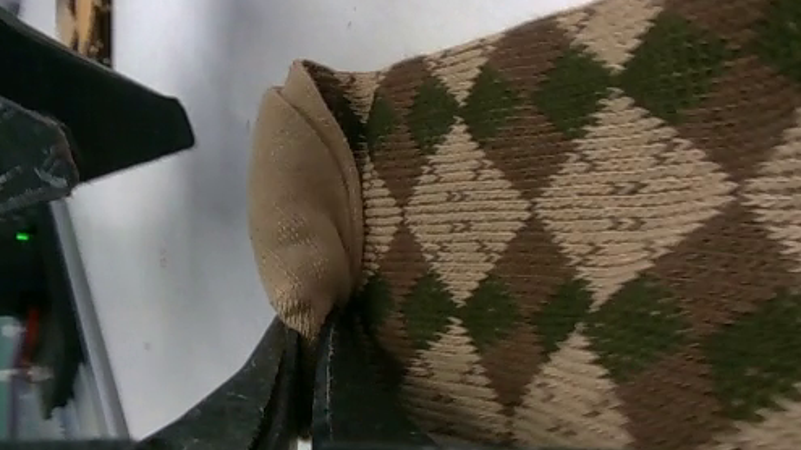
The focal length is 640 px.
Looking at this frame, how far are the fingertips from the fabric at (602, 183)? Close to 77 mm.
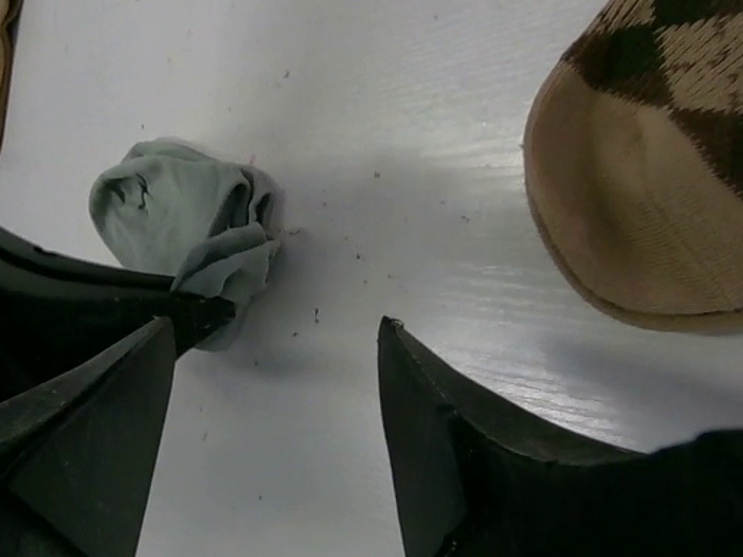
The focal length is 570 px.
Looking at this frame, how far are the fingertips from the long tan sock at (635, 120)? Close to 104 mm.
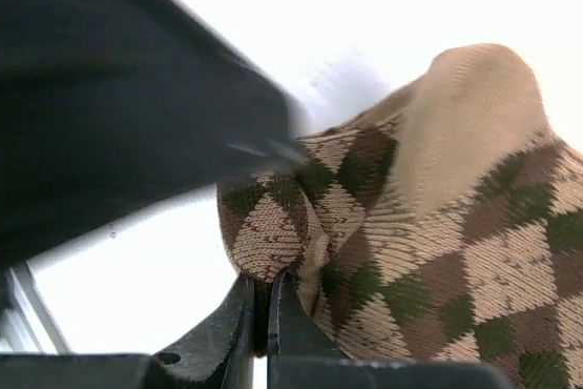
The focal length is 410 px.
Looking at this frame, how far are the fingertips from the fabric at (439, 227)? Close to 62 mm.
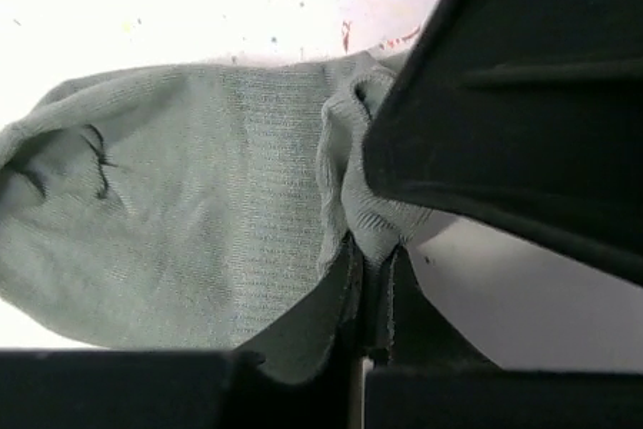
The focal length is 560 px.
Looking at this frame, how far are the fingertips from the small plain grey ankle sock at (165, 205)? Close to 64 mm.
